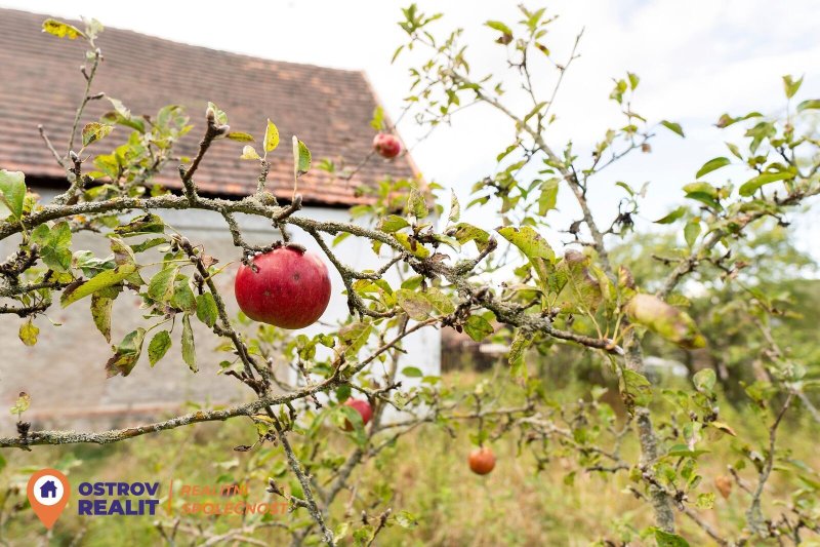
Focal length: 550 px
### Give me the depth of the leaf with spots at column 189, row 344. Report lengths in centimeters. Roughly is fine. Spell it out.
forty-two centimetres

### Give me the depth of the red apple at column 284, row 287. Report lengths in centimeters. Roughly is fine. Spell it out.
forty-seven centimetres

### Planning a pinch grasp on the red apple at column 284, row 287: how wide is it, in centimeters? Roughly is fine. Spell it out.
seven centimetres

